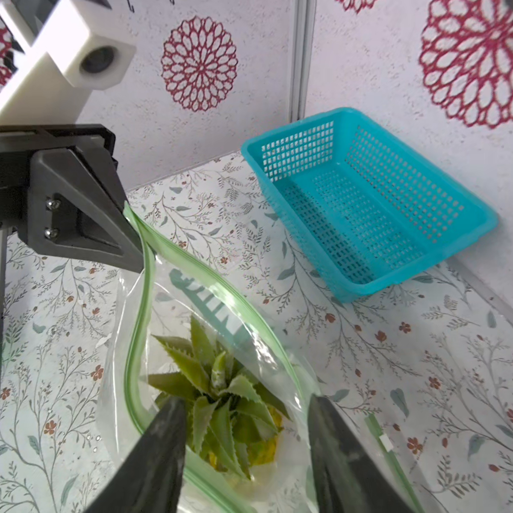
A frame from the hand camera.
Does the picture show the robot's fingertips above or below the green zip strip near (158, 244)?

below

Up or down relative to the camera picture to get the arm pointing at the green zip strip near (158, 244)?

up

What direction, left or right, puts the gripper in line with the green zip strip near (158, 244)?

left

